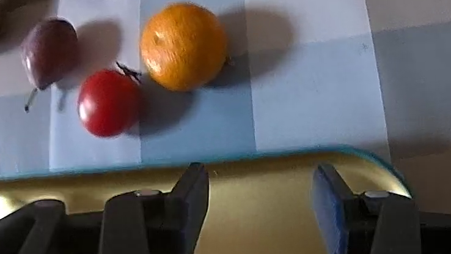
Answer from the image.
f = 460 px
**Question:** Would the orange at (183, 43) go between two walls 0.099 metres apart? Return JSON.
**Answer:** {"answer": true}

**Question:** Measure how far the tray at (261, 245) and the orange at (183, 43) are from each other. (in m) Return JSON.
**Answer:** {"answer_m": 0.102}

